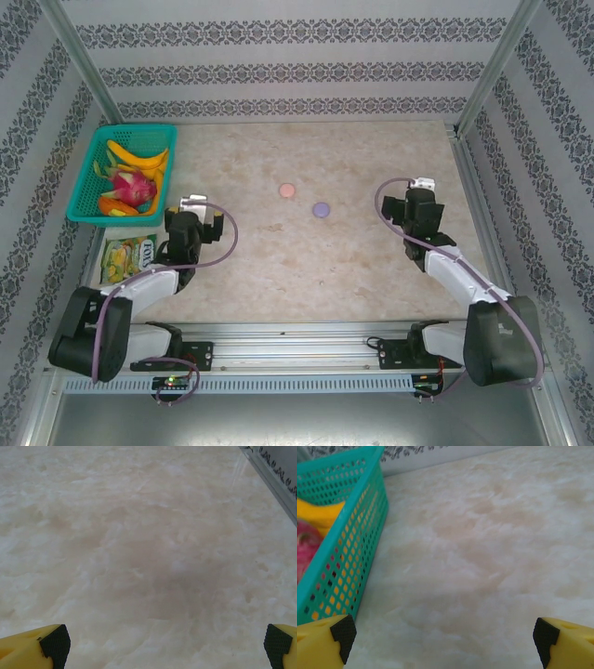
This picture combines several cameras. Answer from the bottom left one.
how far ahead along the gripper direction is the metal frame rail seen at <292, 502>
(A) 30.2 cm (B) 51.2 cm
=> A
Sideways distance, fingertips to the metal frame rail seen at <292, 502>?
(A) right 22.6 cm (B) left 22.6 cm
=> A
